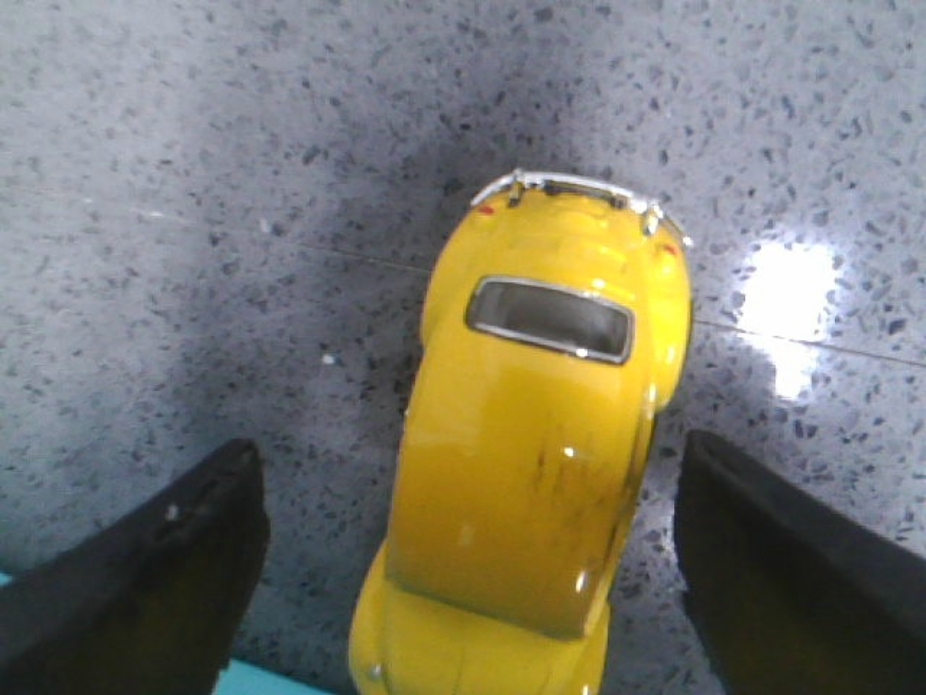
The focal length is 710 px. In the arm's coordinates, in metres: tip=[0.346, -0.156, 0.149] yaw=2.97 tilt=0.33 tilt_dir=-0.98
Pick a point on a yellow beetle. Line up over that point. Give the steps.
Yellow beetle: pixel (527, 451)
Going straight down, the gripper lands at: (461, 521)
Gap right in the picture: about 0.010 m
Gap up in the picture: about 0.016 m
Picture right, in the arm's axes = (cos(yaw), sin(yaw)) = (cos(2.97), sin(2.97)) = (-0.985, 0.171)
Picture up, in the arm's axes = (-sin(yaw), cos(yaw)) = (-0.171, -0.985)
Move = gap right * picture right + gap up * picture up = 0.010 * (-0.985, 0.171) + 0.016 * (-0.171, -0.985) = (-0.013, -0.014) m
Target = tip + move = (0.346, -0.156) + (-0.013, -0.014) = (0.333, -0.170) m
Length of the move = sqrt((-0.013)^2 + (-0.014)^2) = 0.019 m
Lined up before moving (within 0.02 m)? 0.019 < 0.02, so yes
